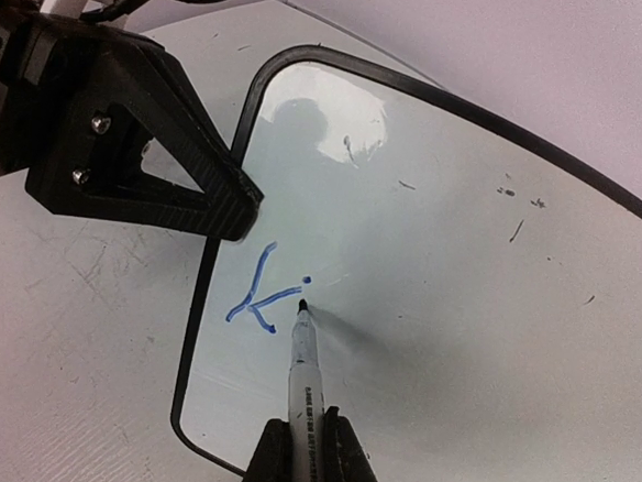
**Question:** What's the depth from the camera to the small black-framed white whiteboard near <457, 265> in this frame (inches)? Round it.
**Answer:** Approximately 5 in.

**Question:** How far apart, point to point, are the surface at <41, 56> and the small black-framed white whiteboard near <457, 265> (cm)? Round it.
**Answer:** Approximately 14 cm.

